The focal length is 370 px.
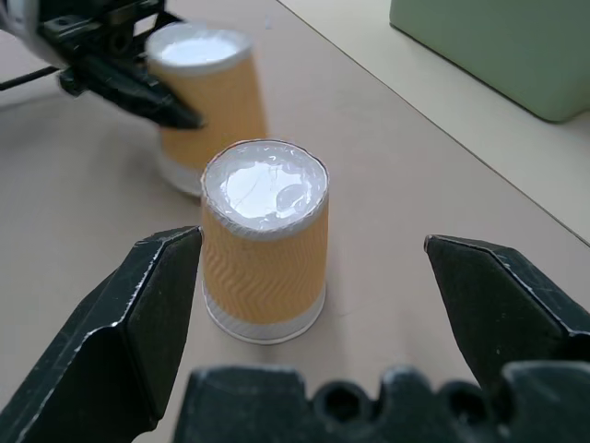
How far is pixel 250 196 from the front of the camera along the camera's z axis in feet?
0.473

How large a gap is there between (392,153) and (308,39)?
0.772 feet

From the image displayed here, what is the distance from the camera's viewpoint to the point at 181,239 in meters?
0.084

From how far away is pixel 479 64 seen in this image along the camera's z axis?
36.9 cm

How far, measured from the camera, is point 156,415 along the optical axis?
2.67 inches

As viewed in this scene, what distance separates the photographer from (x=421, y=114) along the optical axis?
1.160 feet

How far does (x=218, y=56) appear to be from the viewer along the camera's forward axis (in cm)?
18.4

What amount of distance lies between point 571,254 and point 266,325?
21.7 cm

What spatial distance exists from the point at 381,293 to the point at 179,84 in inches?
6.25

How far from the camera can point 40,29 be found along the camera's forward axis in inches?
7.39

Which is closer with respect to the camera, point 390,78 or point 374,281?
point 374,281

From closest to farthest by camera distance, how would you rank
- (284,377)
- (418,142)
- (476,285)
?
(284,377)
(476,285)
(418,142)

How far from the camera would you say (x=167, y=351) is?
7.3cm

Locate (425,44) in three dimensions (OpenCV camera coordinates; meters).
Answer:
(0.161, -0.210, 0.430)

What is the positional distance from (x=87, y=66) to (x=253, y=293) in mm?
151

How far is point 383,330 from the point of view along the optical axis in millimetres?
198

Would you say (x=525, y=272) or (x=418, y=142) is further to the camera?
(x=418, y=142)

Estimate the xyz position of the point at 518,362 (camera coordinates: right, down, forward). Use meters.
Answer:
(0.042, 0.026, 0.066)

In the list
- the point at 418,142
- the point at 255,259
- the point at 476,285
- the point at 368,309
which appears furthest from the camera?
the point at 418,142

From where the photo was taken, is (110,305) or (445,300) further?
(445,300)

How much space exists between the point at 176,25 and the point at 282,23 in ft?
1.068

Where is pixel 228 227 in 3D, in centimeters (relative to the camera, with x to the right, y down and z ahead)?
(-2.4, 0.3, 13.9)
